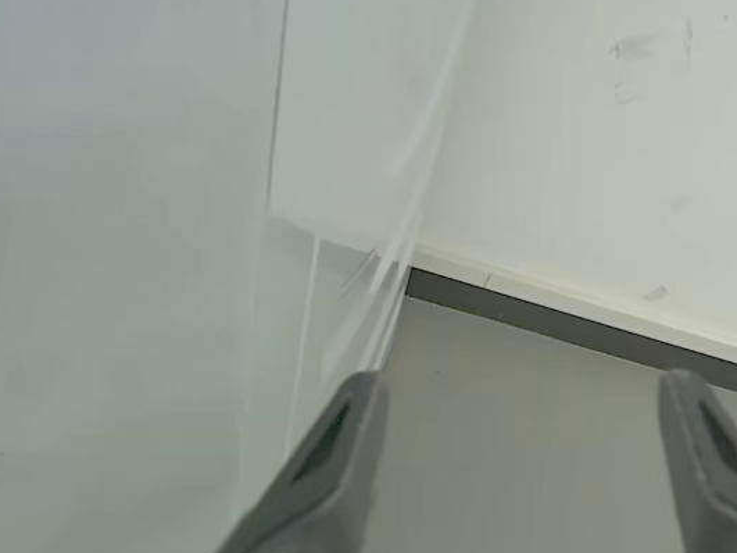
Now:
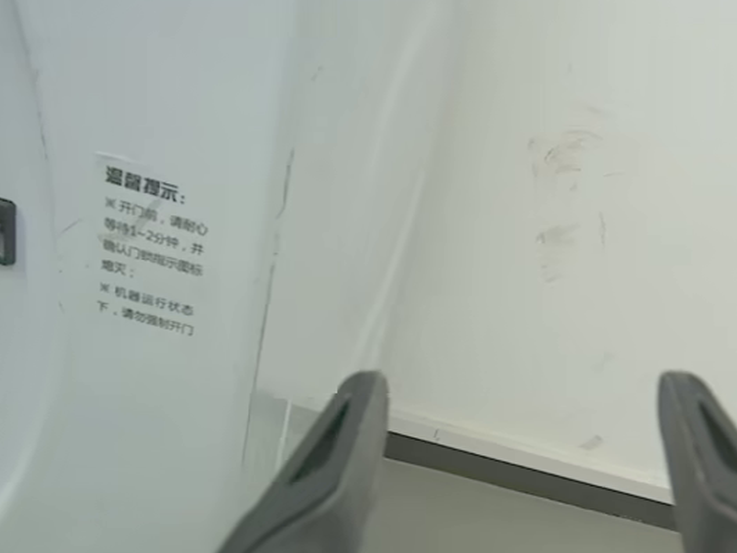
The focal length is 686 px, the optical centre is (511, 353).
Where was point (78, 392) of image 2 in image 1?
[31, 66]
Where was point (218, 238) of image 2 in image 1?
out of view
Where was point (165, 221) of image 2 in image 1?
out of view
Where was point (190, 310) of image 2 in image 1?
out of view
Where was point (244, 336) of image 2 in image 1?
out of view
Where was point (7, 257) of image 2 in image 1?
out of view
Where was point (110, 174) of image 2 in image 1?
out of view
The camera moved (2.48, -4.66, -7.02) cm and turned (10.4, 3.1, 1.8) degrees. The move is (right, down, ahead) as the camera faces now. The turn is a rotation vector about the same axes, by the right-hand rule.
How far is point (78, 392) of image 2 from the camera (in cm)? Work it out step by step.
Same point in image 1: (31, 66)
Lens distortion: too large to triangulate
Estimated depth: about 22.5 cm
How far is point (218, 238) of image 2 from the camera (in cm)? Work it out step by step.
Same point in image 1: out of view, so can't triangulate
Estimated depth: about 20.1 cm
